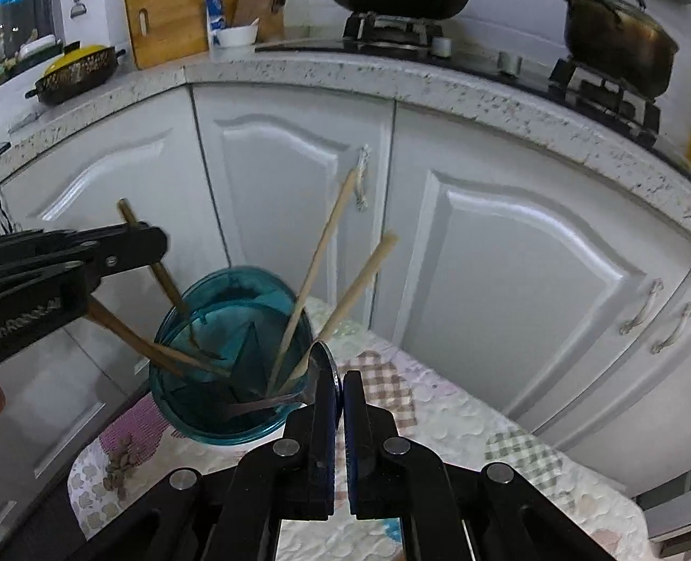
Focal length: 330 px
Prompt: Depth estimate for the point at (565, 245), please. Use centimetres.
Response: 34.8 cm

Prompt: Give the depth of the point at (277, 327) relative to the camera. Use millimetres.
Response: 245 mm

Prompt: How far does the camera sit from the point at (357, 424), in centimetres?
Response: 8.7 cm

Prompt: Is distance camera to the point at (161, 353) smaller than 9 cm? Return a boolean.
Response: False

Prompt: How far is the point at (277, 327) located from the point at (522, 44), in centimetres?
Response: 88.8 cm

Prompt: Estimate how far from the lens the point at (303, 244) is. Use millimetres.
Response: 659 mm

